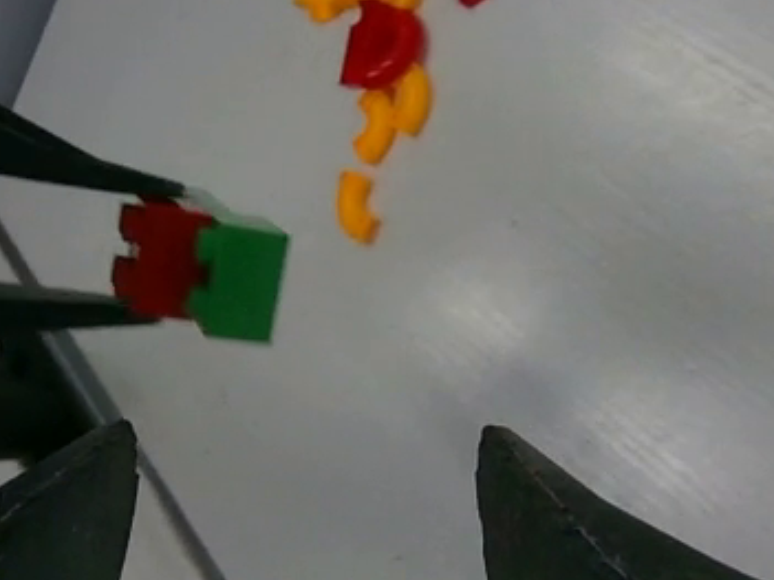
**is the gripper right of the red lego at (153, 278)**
Yes

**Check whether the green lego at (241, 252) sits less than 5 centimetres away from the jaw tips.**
No

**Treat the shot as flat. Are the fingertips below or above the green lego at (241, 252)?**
Below

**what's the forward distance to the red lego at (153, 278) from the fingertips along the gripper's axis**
8.6 centimetres

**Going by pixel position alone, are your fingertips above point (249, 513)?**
Yes

